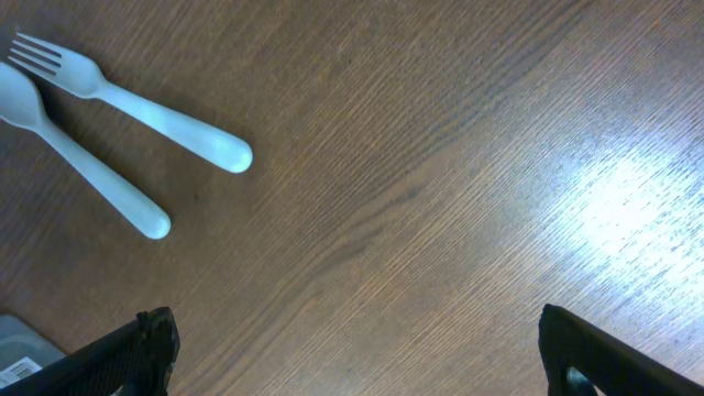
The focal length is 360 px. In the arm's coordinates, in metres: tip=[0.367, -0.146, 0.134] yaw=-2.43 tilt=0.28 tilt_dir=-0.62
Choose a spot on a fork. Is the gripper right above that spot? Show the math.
Fork: at (74, 73)
Where the gripper would land: (364, 217)
Error right in the picture ≈ -0.184 m
Error up in the picture ≈ 0.091 m
Picture right, in the arm's axes = (cos(yaw), sin(yaw)) = (cos(-2.43), sin(-2.43)) = (-0.757, -0.653)
Picture up, in the arm's axes = (-sin(yaw), cos(yaw)) = (0.653, -0.757)
Move = error right · picture right + error up · picture up = -0.184 · (-0.757, -0.653) + 0.091 · (0.653, -0.757) = (0.199, 0.051) m
Target = tip + move = (0.367, -0.146) + (0.199, 0.051) = (0.566, -0.095) m
Length of the move = √(0.199² + 0.051²) = 0.205 m
Lined up (within 0.02 m)? 0.205 ≥ 0.02, so no
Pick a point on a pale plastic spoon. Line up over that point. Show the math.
Pale plastic spoon: at (23, 113)
Where the gripper would land: (364, 217)
Error right in the picture ≈ -0.222 m
Error up in the picture ≈ 0.066 m
Picture right, in the arm's axes = (cos(yaw), sin(yaw)) = (cos(-2.43), sin(-2.43)) = (-0.757, -0.653)
Picture up, in the arm's axes = (-sin(yaw), cos(yaw)) = (0.653, -0.757)
Move = error right · picture right + error up · picture up = -0.222 · (-0.757, -0.653) + 0.066 · (0.653, -0.757) = (0.211, 0.095) m
Target = tip + move = (0.367, -0.146) + (0.211, 0.095) = (0.578, -0.051) m
Length of the move = √(0.211² + 0.095²) = 0.231 m
Already lined up (within 0.02 m)? 0.231 ≥ 0.02, so no
